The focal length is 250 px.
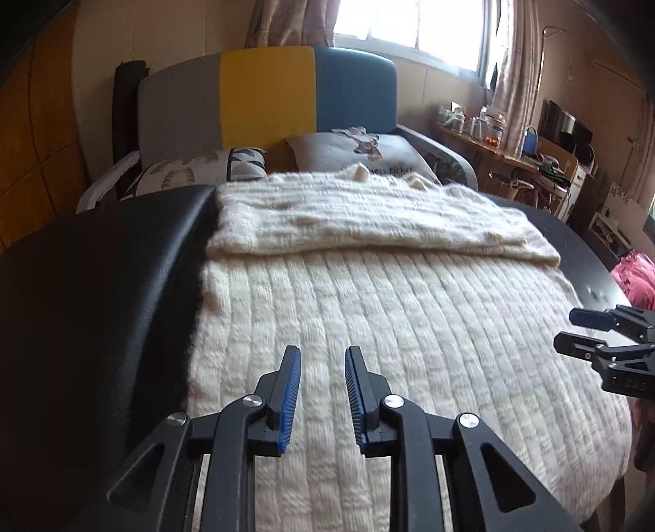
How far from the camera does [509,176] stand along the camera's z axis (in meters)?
1.059

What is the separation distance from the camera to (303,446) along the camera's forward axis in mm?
113

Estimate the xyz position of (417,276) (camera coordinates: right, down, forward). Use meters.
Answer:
(0.086, -0.009, 0.216)

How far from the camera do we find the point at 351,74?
2.510 ft

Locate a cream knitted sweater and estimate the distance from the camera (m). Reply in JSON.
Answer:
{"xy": [389, 327], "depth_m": 0.173}

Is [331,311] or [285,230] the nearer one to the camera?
[331,311]

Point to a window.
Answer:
[414, 24]

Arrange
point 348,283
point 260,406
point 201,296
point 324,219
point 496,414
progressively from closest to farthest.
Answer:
1. point 260,406
2. point 496,414
3. point 201,296
4. point 348,283
5. point 324,219

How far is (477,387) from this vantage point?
138 mm

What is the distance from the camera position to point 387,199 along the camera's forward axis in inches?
10.99

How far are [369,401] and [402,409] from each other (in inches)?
0.47

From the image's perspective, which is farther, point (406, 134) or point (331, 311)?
point (406, 134)

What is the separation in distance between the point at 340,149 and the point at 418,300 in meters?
0.756

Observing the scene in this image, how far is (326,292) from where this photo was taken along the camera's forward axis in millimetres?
193

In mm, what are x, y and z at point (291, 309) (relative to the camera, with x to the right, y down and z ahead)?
(-22, 16, 178)

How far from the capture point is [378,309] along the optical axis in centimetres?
18.4

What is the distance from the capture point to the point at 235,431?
6.3cm

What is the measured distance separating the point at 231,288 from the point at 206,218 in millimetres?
179

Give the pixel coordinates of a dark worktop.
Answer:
(102,286)

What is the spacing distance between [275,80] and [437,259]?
961 millimetres

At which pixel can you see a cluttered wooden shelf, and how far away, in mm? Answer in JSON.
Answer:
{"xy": [503, 155], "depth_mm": 846}
